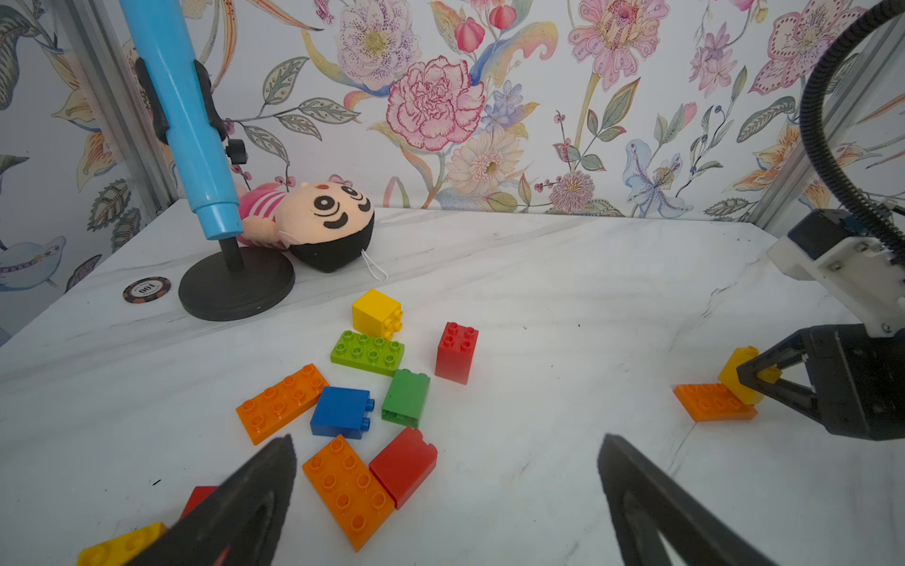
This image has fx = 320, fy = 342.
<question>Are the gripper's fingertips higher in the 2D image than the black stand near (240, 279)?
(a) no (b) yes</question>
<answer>(a) no</answer>
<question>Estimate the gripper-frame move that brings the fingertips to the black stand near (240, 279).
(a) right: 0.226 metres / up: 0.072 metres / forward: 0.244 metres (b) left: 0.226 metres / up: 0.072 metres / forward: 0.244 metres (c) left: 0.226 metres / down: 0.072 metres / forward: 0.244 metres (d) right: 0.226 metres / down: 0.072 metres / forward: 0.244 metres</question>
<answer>(c) left: 0.226 metres / down: 0.072 metres / forward: 0.244 metres</answer>
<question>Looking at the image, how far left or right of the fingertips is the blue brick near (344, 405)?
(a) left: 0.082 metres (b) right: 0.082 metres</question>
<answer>(a) left: 0.082 metres</answer>
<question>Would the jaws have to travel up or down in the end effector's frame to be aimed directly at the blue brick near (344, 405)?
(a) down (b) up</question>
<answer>(a) down</answer>
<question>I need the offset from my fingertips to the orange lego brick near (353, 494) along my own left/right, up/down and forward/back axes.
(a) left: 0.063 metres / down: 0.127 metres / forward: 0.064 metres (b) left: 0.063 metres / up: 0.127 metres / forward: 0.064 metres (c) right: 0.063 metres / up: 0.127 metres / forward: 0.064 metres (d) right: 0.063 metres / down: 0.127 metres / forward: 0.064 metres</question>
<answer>(a) left: 0.063 metres / down: 0.127 metres / forward: 0.064 metres</answer>
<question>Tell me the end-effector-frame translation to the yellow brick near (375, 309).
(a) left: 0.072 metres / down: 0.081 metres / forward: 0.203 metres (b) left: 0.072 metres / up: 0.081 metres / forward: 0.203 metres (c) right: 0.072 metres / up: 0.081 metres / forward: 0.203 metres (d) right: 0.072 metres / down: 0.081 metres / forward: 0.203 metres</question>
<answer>(a) left: 0.072 metres / down: 0.081 metres / forward: 0.203 metres</answer>
